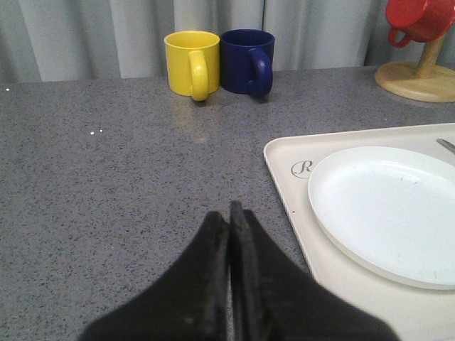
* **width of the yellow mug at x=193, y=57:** 0.083 meters
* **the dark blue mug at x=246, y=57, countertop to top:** 0.080 meters
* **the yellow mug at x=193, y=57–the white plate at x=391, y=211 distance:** 0.337 meters
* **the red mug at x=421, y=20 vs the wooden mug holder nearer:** The red mug
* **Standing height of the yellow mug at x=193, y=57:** 0.079 meters
